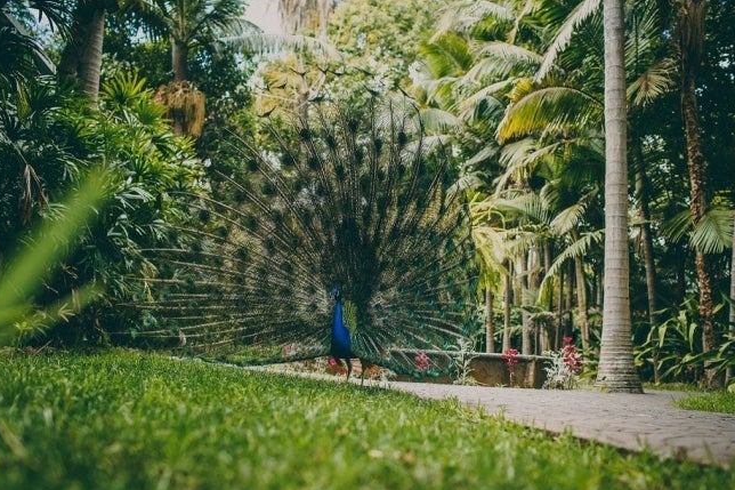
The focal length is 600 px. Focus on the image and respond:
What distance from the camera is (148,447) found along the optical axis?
2.48 metres

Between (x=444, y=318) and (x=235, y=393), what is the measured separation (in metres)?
3.06

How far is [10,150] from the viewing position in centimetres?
661

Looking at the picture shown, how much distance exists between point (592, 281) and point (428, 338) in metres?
15.2

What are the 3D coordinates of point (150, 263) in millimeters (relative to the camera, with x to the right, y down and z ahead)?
(-2748, 233, 7627)

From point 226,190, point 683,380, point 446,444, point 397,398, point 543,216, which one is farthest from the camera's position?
point 543,216

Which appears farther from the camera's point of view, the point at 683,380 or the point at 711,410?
the point at 683,380

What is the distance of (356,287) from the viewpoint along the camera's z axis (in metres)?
6.90

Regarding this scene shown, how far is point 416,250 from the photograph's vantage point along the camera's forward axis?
22.6 feet

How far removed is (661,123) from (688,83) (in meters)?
2.47

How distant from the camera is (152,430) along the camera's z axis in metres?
2.77

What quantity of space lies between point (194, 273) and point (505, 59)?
1083 cm

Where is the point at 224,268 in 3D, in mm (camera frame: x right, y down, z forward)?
(-1607, 270, 6755)

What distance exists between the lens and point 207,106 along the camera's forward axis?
19.2 meters

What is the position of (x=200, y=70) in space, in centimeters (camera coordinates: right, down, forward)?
(-530, -553, 1919)

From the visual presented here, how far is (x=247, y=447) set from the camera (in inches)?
104

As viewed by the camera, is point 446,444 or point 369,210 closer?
point 446,444

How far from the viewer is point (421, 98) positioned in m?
20.0

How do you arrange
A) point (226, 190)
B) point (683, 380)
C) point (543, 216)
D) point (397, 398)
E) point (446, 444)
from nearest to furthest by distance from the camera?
1. point (446, 444)
2. point (397, 398)
3. point (226, 190)
4. point (683, 380)
5. point (543, 216)

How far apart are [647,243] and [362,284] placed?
8.27 metres

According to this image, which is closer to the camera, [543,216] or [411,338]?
[411,338]

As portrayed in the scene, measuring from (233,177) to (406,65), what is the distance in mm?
16526

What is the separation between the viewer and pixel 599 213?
15.6 m
